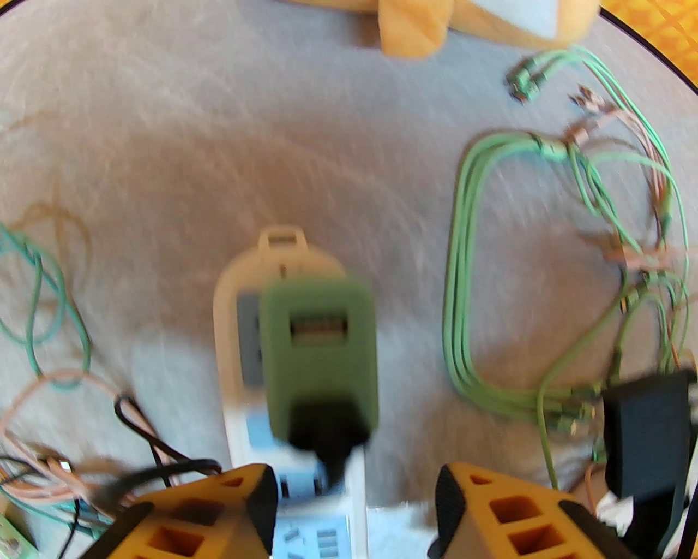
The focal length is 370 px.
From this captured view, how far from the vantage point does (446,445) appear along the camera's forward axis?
16.6 cm

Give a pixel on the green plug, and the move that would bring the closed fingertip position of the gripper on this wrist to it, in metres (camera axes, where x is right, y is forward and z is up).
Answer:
(319, 349), offset (-0.001, -0.009, 0.033)

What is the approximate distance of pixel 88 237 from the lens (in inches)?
5.31

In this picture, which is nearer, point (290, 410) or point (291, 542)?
point (290, 410)

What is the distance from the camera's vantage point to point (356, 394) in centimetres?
8.4

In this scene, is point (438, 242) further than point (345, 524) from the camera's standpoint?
Yes

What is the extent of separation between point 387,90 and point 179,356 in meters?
0.16

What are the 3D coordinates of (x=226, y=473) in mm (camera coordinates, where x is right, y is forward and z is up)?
(-29, 77, -44)

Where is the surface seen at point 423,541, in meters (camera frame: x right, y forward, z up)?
(0.044, 0.165, -0.140)

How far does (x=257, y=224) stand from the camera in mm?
150

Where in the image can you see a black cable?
[327,437]

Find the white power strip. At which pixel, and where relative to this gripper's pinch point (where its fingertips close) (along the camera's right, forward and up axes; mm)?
(232, 311), offset (-33, 29, 39)

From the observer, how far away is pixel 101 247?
136 millimetres

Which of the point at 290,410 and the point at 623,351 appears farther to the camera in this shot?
the point at 623,351

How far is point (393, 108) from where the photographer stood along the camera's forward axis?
0.16 m

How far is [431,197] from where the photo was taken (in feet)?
0.54

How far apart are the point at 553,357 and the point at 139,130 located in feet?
0.81

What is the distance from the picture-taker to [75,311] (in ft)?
0.44

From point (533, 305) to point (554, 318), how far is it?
0.72 inches

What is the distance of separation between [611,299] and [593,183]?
0.08 meters
